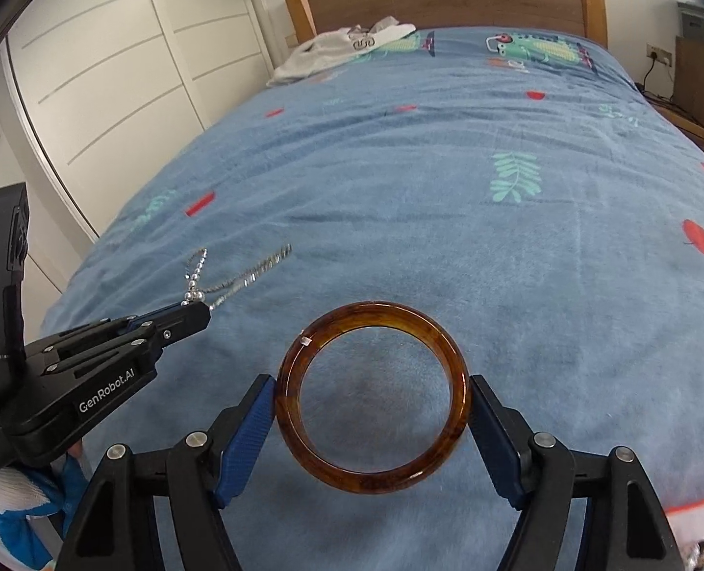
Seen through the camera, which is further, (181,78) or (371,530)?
(181,78)

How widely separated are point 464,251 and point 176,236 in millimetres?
299

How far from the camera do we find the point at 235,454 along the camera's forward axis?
68 mm

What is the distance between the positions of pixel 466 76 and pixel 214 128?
70.6cm

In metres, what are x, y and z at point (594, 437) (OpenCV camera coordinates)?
(0.110, 0.068, 0.091)

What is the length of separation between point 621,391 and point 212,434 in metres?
0.177

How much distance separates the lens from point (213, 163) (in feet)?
1.500

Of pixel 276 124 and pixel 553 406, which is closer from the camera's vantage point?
pixel 553 406

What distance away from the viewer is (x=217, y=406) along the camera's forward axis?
15.5 cm

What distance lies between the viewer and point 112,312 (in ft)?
0.829

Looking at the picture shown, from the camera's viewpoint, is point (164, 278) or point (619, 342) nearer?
point (619, 342)

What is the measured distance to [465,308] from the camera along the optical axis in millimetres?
157

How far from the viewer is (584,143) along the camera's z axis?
0.834ft

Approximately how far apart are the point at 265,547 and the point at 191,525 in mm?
96

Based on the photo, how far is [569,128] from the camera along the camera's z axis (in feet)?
0.937

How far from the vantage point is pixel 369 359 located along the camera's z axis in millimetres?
152

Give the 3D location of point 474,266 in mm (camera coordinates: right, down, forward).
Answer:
(75, -12, 174)

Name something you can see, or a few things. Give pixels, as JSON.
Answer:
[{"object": "amber bangle", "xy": [373, 484]}, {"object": "necklace", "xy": [193, 284]}]
